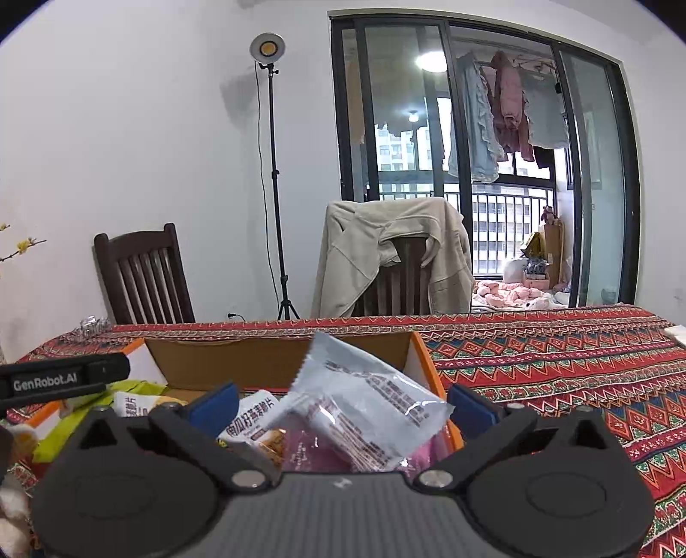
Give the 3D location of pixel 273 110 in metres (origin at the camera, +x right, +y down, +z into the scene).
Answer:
(-0.389, -1.102, 1.493)

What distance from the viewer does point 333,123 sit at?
1.659 metres

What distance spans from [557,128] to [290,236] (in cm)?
258.6

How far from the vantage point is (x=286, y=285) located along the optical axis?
174.4cm

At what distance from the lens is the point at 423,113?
171.3 cm

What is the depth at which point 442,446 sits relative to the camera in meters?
0.165

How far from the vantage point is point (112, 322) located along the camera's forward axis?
2.471 ft

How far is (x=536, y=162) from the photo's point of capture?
2832mm

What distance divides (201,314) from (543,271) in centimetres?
348.9

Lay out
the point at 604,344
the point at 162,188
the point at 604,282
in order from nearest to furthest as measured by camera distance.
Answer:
the point at 604,344, the point at 162,188, the point at 604,282

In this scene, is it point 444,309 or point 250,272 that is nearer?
point 444,309

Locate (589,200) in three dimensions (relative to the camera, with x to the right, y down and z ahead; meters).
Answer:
(1.742, -0.778, 1.667)

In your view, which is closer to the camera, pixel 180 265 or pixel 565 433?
pixel 565 433

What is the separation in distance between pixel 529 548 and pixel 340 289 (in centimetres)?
106.9

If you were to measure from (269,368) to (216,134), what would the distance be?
152.6cm

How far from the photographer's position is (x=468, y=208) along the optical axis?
6.028 feet

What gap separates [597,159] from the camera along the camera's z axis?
1.735 metres

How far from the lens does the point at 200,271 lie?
1.308 m

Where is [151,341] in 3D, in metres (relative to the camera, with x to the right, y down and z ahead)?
(-0.237, 0.039, 0.342)

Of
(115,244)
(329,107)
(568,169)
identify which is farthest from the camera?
(568,169)

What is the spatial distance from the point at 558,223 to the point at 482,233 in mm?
985

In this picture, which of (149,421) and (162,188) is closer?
(149,421)

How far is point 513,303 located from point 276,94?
8.652 ft
